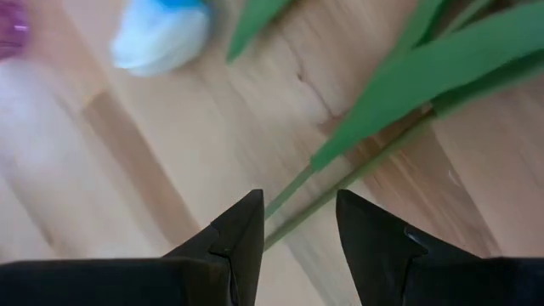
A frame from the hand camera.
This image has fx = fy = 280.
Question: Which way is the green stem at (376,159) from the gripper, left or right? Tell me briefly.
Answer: For alignment with the green stem at (376,159), the direction of travel is right.

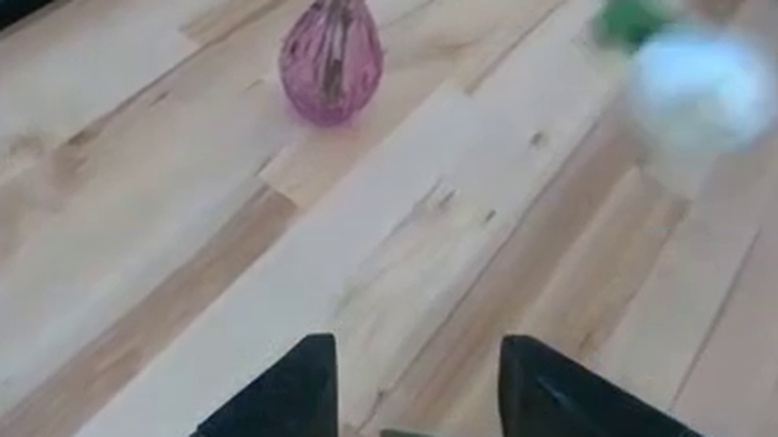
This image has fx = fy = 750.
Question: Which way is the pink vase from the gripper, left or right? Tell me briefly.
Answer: For alignment with the pink vase, the direction of travel is left.

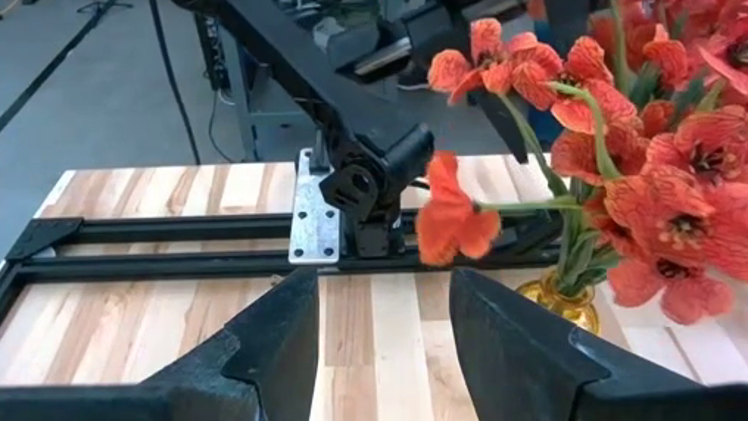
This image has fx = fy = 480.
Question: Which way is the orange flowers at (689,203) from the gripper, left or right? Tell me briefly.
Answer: For alignment with the orange flowers at (689,203), the direction of travel is right.

